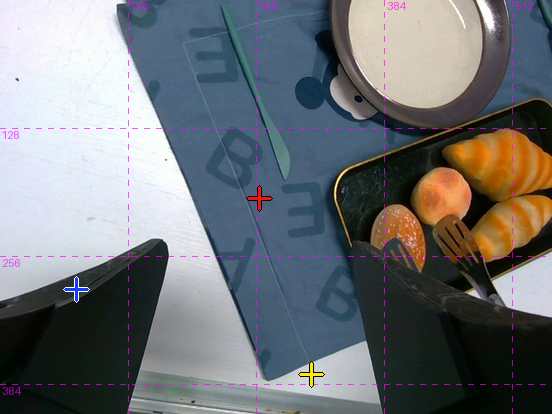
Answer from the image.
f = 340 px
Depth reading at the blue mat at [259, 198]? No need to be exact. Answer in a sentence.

The blue mat at [259, 198] is at a depth of 35 centimeters.

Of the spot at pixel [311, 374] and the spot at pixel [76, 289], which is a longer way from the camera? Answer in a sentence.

Of the pair the spot at pixel [311, 374] and the spot at pixel [76, 289], the one farther out is the spot at pixel [311, 374].

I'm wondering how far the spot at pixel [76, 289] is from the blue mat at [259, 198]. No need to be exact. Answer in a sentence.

The distance of the blue mat at [259, 198] from the spot at pixel [76, 289] is about 27 centimeters.

